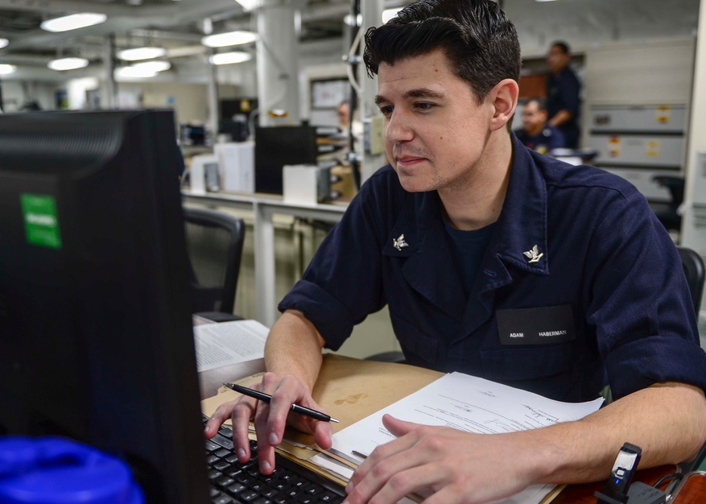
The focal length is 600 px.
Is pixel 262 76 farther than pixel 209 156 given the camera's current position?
Yes

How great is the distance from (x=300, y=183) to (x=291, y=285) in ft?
2.11

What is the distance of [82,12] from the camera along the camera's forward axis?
640cm

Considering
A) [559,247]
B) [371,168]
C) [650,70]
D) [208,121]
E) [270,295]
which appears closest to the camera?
[559,247]

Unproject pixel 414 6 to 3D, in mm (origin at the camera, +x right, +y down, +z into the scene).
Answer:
(110, -441, 1087)

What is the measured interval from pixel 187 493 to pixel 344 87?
333 inches

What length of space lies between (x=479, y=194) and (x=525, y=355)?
12.2 inches

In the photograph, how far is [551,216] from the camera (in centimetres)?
108

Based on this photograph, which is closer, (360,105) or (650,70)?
(360,105)

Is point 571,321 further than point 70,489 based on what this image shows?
Yes

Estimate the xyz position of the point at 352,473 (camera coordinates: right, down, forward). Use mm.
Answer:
(-1, 257, 692)

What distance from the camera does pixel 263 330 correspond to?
52.7 inches

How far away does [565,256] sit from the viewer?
41.1 inches

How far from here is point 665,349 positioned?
84cm

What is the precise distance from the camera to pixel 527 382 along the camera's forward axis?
42.8 inches

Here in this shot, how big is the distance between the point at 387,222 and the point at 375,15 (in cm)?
137

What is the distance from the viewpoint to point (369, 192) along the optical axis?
1284 millimetres

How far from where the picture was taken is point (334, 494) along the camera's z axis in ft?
2.11

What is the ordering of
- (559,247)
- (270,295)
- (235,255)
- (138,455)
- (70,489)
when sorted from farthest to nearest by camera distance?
1. (270,295)
2. (235,255)
3. (559,247)
4. (138,455)
5. (70,489)

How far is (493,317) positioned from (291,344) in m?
0.36

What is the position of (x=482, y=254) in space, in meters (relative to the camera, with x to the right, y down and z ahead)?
(0.24, 0.01, 1.13)

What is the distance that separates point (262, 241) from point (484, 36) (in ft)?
6.99

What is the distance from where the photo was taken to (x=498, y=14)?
42.7 inches
